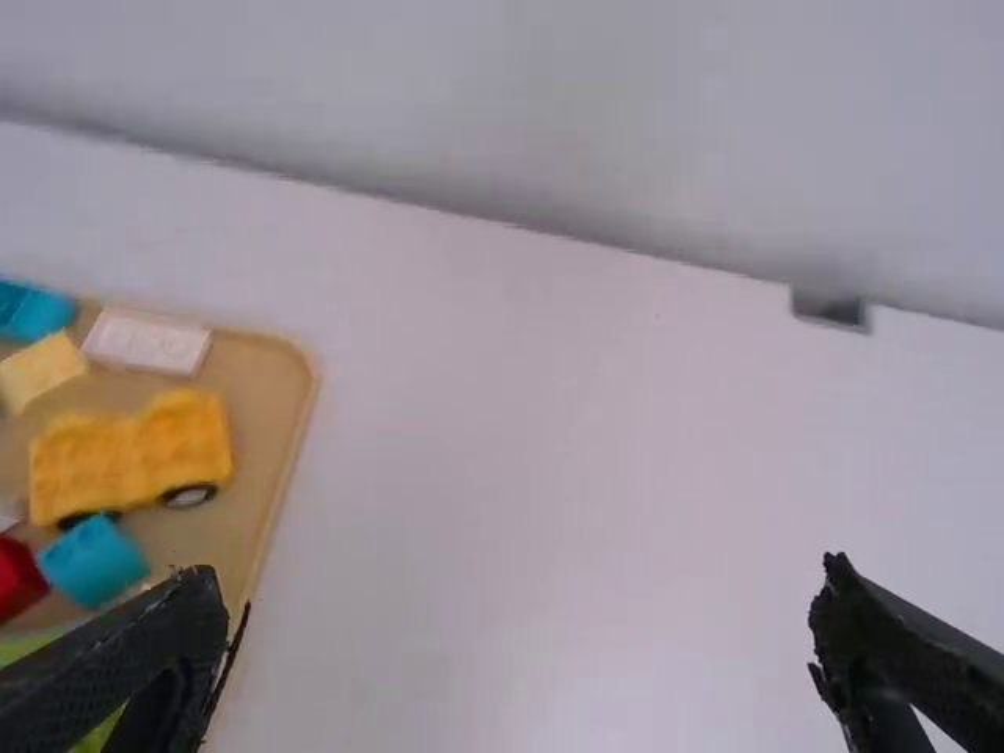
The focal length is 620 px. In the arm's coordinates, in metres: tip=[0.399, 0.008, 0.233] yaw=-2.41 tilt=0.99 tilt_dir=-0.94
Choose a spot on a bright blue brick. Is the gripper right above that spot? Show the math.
Bright blue brick: at (30, 311)
Going straight down, the gripper lands at: (444, 699)
Error right in the picture ~ -0.249 m
Error up in the picture ~ 0.194 m
Picture right, in the arm's axes = (cos(yaw), sin(yaw)) = (cos(-2.41), sin(-2.41)) = (-0.744, -0.668)
Picture up, in the arm's axes = (-sin(yaw), cos(yaw)) = (0.668, -0.744)
Move = error right * picture right + error up * picture up = -0.249 * (-0.744, -0.668) + 0.194 * (0.668, -0.744) = (0.315, 0.022) m
Target = tip + move = (0.399, 0.008) + (0.315, 0.022) = (0.714, 0.030) m
Distance to move = sqrt(0.315**2 + 0.022**2) = 0.316 m
Lined up (within 0.02 m)? 0.316 >= 0.02, so no
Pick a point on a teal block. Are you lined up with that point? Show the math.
Teal block: at (94, 560)
Going straight down, the gripper lands at: (444, 699)
Error right in the picture ~ -0.172 m
Error up in the picture ~ 0.055 m
Picture right, in the arm's axes = (cos(yaw), sin(yaw)) = (cos(-2.41), sin(-2.41)) = (-0.744, -0.668)
Picture up, in the arm's axes = (-sin(yaw), cos(yaw)) = (0.668, -0.744)
Move = error right * picture right + error up * picture up = -0.172 * (-0.744, -0.668) + 0.055 * (0.668, -0.744) = (0.165, 0.074) m
Target = tip + move = (0.399, 0.008) + (0.165, 0.074) = (0.564, 0.082) m
Distance to move = sqrt(0.165**2 + 0.074**2) = 0.181 m
Lined up (within 0.02 m)? 0.181 >= 0.02, so no
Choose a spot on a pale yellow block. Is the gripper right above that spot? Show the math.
Pale yellow block: at (40, 372)
Going straight down, the gripper lands at: (444, 699)
Error right in the picture ~ -0.232 m
Error up in the picture ~ 0.156 m
Picture right, in the arm's axes = (cos(yaw), sin(yaw)) = (cos(-2.41), sin(-2.41)) = (-0.744, -0.668)
Picture up, in the arm's axes = (-sin(yaw), cos(yaw)) = (0.668, -0.744)
Move = error right * picture right + error up * picture up = -0.232 * (-0.744, -0.668) + 0.156 * (0.668, -0.744) = (0.277, 0.039) m
Target = tip + move = (0.399, 0.008) + (0.277, 0.039) = (0.676, 0.047) m
Distance to move = sqrt(0.277**2 + 0.039**2) = 0.280 m
Lined up (within 0.02 m)? 0.280 >= 0.02, so no
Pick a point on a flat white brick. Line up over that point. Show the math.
Flat white brick: at (146, 341)
Going straight down, the gripper lands at: (444, 699)
Error right in the picture ~ -0.189 m
Error up in the picture ~ 0.187 m
Picture right, in the arm's axes = (cos(yaw), sin(yaw)) = (cos(-2.41), sin(-2.41)) = (-0.744, -0.668)
Picture up, in the arm's axes = (-sin(yaw), cos(yaw)) = (0.668, -0.744)
Move = error right * picture right + error up * picture up = -0.189 * (-0.744, -0.668) + 0.187 * (0.668, -0.744) = (0.266, -0.013) m
Target = tip + move = (0.399, 0.008) + (0.266, -0.013) = (0.665, -0.005) m
Distance to move = sqrt(0.266**2 + (-0.013)**2) = 0.266 m
Lined up to begin with (within 0.02 m)? 0.266 >= 0.02, so no
